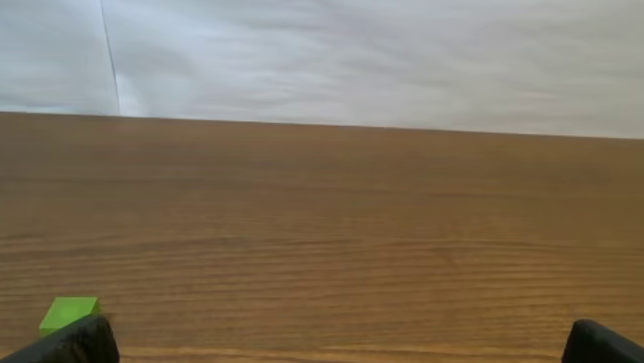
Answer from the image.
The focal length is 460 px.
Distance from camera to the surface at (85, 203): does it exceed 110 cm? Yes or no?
no
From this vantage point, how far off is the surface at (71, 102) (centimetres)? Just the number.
61.2
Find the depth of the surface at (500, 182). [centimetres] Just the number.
52.2
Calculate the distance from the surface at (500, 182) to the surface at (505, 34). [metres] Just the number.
0.194
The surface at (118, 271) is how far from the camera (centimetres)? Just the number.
36.1
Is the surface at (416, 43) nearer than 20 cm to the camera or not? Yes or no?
no
